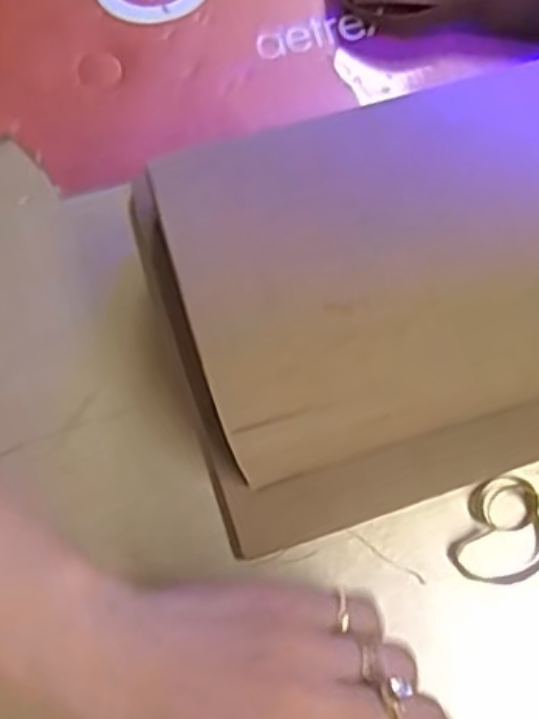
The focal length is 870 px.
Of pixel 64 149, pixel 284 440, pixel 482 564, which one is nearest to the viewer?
pixel 284 440

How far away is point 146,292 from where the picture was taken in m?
0.362

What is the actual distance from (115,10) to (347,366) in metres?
0.221

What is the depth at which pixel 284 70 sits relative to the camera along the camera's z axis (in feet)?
1.274

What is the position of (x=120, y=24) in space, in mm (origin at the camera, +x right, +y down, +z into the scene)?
(-65, -149, 396)

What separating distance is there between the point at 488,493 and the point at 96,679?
16.3cm

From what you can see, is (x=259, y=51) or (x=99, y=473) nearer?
(x=99, y=473)

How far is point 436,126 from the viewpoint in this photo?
10.64 inches

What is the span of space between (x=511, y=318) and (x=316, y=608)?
0.373ft

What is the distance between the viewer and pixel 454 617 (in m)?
0.335

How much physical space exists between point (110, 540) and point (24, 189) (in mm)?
149

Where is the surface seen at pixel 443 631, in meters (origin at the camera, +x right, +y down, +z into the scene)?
(0.068, 0.105, 0.334)

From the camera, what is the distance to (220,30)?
1.288 ft

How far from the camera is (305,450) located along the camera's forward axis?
30.7cm

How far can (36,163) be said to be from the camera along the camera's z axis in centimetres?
37.6

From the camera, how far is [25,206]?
37.4cm

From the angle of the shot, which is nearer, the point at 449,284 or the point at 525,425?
the point at 449,284

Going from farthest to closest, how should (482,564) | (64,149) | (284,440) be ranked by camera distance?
(64,149)
(482,564)
(284,440)

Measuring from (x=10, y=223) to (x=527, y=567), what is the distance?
0.251 m

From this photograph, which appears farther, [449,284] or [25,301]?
[25,301]

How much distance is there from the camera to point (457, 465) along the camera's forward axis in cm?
34.4

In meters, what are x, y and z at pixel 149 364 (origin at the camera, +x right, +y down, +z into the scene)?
(-0.047, 0.002, 0.353)

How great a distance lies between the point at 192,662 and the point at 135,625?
22 mm
